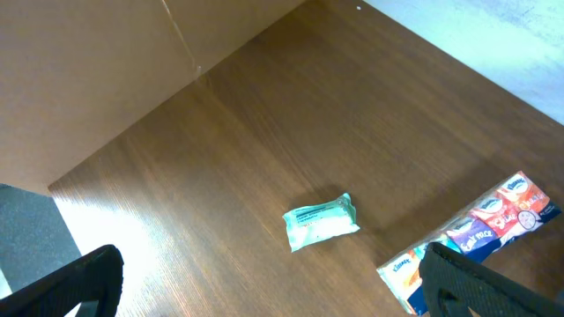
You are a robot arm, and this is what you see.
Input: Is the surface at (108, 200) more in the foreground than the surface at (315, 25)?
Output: Yes
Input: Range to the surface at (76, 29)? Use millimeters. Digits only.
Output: 426
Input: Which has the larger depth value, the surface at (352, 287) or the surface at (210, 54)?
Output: surface at (210, 54)
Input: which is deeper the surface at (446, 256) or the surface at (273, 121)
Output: surface at (273, 121)
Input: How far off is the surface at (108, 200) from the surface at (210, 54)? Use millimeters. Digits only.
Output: 366
